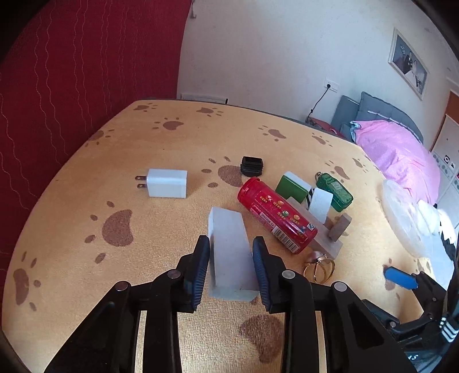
Give the position of the red cylindrical tube in the camera frame (x right, y down, z forward), in centimeters.

(4.6, 2.0, 16.8)

What is the position of the white plug charger in centimeters, measured from the camera along the axes x right, y down, z forward?

(-6.5, -1.2, 17.2)

